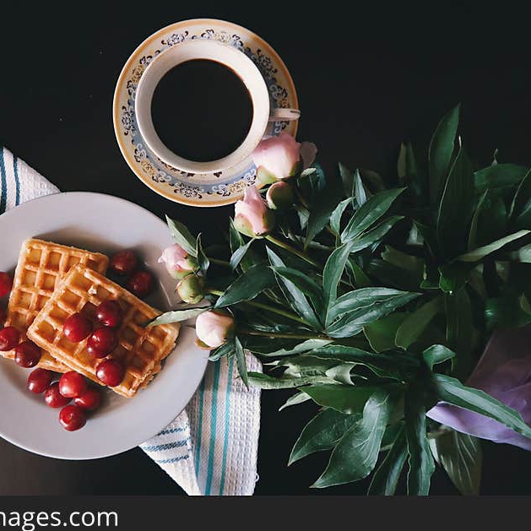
Q: Tell me the distance from the viewpoint to the decorative saucer at pixel (165, 172). Answer in inches. Digits only.
A: 27.4
Q: What's the actual width across the waffle at pixel (129, 333)? Answer in inches. Digits only.
A: 4.0
Q: Quick one: is the decorative saucer at pixel (165, 172) under 10 inches wide? True or false?
A: True.
Q: What's the white ceramic coffee cup at pixel (241, 73)'s width? Answer in inches. Digits only.
A: 3.9
Q: camera to the white ceramic coffee cup at pixel (241, 73) distance pls
Answer in inches. Digits only.
A: 26.8
